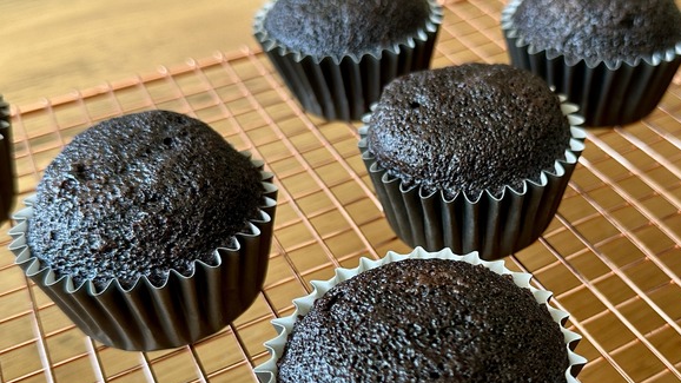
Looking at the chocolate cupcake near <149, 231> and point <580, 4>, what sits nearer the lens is the chocolate cupcake near <149, 231>.
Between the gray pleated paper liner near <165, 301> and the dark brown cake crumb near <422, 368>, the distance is 0.08 m.
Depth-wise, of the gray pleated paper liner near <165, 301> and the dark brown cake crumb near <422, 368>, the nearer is the dark brown cake crumb.
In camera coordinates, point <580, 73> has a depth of 0.35 m.
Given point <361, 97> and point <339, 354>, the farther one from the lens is point <361, 97>.
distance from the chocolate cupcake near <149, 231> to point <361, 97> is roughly 0.12 m
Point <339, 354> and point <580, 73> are 0.15 m apart.
